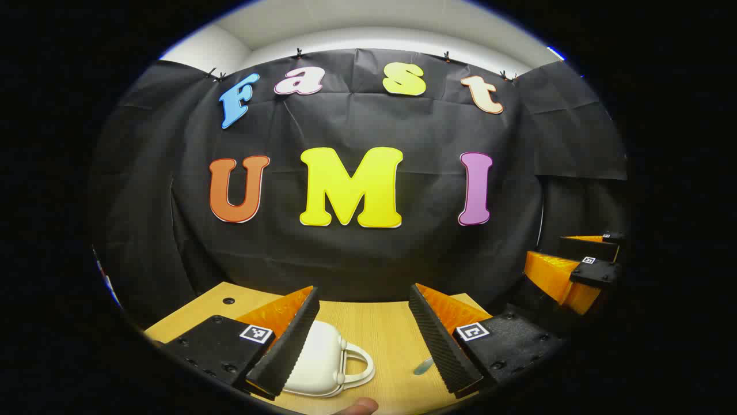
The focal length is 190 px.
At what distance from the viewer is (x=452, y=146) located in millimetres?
600

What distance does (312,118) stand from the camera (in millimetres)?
572

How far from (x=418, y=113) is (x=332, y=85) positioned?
376 millimetres

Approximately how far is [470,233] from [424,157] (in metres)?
0.359

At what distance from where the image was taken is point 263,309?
0.085 m

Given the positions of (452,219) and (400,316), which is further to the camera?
(452,219)

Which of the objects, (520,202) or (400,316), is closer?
(400,316)

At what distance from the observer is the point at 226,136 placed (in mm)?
554

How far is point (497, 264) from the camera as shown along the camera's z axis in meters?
0.608

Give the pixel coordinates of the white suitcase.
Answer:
(319,359)

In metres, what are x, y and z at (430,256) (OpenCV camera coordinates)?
(0.227, 0.191, 0.606)

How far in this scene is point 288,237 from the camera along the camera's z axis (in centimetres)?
57.6

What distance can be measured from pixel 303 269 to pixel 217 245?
40.4 cm

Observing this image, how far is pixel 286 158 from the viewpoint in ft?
1.877

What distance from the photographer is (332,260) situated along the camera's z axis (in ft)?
1.925

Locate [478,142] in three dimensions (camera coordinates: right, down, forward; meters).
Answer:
(0.442, -0.306, 0.583)

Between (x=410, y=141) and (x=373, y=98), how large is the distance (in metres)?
0.247

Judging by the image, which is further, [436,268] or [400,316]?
[436,268]
